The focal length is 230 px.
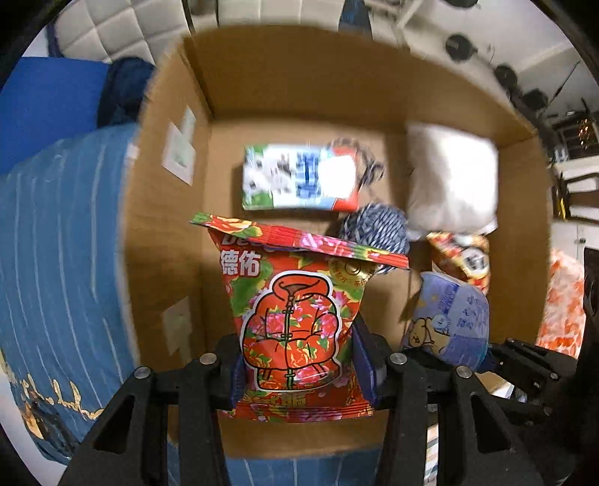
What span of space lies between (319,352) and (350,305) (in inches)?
0.90

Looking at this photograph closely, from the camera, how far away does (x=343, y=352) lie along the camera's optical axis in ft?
0.298

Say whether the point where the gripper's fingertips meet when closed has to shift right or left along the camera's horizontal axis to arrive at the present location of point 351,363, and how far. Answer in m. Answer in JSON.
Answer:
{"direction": "right", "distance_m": 0.022}

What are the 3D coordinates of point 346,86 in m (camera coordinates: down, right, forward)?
(-0.125, 0.034, 0.137)

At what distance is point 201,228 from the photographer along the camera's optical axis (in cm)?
17.9

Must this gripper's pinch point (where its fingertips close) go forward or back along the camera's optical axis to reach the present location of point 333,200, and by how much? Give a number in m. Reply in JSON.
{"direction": "forward", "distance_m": 0.028}

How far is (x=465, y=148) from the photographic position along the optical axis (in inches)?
5.87

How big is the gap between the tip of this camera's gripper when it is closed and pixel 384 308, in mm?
114

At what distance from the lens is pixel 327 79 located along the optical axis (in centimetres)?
12.9

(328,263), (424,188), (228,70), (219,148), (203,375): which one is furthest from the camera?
(219,148)

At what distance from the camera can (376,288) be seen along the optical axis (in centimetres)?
20.7

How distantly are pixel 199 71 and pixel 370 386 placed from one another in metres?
0.199

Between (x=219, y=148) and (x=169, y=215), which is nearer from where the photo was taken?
(x=169, y=215)

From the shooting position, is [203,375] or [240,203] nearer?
[203,375]

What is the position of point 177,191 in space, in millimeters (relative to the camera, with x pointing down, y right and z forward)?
(-40, -80, 129)

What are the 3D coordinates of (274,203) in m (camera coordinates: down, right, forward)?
(-0.035, -0.019, 0.156)

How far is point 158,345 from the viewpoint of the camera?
10.6 centimetres

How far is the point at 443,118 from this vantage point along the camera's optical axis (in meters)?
0.153

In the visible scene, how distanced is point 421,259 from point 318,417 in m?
0.167

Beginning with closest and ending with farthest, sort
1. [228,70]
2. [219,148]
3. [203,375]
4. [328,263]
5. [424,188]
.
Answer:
[203,375]
[328,263]
[228,70]
[424,188]
[219,148]

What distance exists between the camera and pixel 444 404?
5.7 centimetres

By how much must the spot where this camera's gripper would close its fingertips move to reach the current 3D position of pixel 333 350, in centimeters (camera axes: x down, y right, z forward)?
(0.6, 1.4, -4.1)

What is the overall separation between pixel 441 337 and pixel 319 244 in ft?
0.244

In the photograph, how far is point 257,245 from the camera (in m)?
0.080

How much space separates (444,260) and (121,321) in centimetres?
31.4

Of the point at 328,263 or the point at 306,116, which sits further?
the point at 306,116

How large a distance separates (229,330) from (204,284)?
0.046 metres
